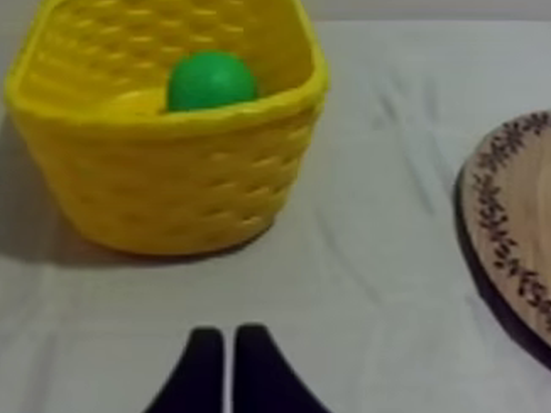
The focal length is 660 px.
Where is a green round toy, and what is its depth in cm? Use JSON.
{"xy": [212, 82], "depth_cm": 47.6}
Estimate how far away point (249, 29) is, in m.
0.513
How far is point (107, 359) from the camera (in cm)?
35.5
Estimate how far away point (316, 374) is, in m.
0.337
